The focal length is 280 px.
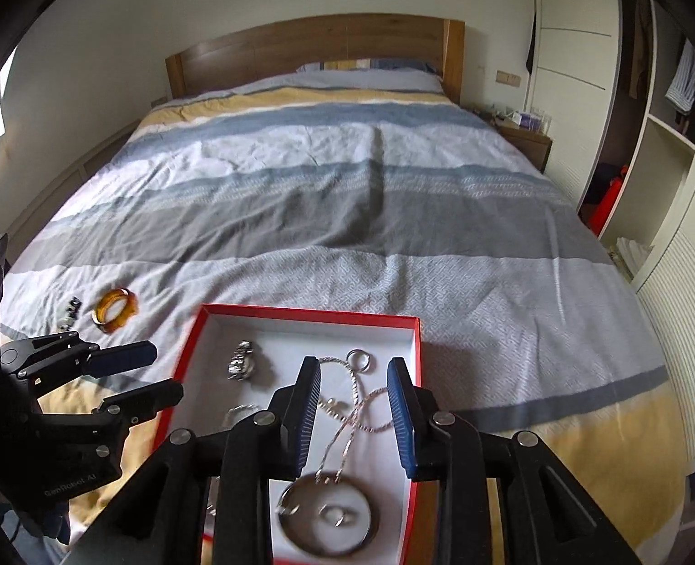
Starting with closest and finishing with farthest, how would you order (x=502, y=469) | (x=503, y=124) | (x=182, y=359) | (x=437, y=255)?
(x=502, y=469) < (x=182, y=359) < (x=437, y=255) < (x=503, y=124)

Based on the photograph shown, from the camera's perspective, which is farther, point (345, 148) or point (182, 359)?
point (345, 148)

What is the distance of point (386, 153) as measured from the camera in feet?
1.787

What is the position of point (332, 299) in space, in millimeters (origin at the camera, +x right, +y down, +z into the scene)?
(-14, 17, 279)

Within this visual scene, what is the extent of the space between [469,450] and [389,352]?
18.0 centimetres

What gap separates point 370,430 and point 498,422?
107mm

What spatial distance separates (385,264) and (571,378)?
23.6cm

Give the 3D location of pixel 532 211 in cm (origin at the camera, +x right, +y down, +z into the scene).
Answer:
(29.7, -11.9, 37.3)

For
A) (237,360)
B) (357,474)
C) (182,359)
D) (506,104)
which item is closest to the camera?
(357,474)

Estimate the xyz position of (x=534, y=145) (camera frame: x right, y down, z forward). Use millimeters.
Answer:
(1020, -771, 1162)

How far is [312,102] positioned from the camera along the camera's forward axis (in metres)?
0.989

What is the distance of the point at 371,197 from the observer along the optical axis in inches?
15.87

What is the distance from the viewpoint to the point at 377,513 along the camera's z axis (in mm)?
153

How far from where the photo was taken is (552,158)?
1151mm

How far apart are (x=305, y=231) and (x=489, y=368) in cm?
27.2

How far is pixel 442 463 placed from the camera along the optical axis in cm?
6.1

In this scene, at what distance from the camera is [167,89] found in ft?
4.384

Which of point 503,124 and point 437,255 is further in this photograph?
point 503,124

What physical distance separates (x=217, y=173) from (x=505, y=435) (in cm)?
67.1

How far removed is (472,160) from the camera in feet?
1.666

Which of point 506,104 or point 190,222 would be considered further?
point 506,104

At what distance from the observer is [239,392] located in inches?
8.89

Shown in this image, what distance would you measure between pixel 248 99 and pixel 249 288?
1219 millimetres
